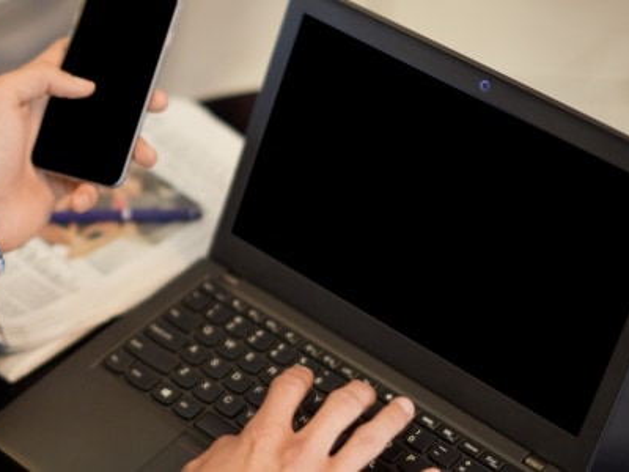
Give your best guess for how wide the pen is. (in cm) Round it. roughly 1 centimeter
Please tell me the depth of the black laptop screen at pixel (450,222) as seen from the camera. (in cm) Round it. roughly 112 centimeters
